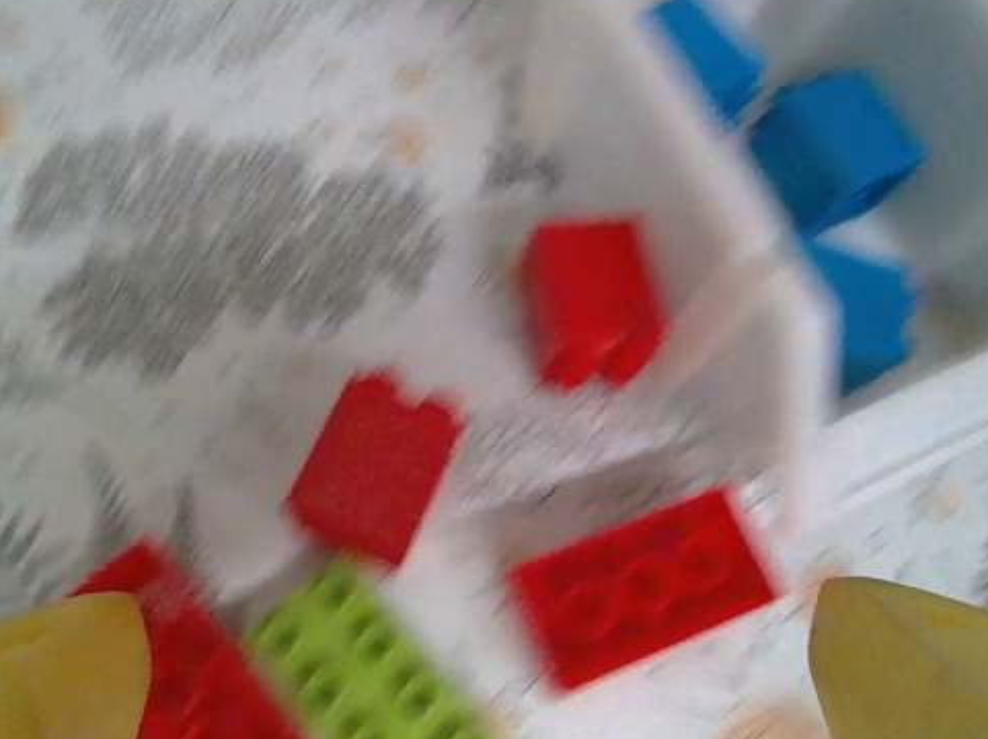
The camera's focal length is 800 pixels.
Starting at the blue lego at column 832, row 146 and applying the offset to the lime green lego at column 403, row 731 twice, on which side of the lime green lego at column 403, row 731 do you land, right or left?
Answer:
left
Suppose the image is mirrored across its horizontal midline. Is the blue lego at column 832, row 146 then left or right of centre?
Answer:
right
